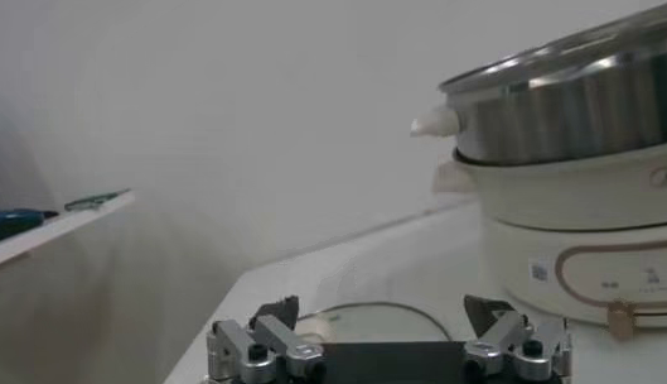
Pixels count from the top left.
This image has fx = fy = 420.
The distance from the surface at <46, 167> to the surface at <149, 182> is 206 mm.
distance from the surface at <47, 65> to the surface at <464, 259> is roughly 781 mm
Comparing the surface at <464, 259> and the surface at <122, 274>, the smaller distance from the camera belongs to the surface at <464, 259>.
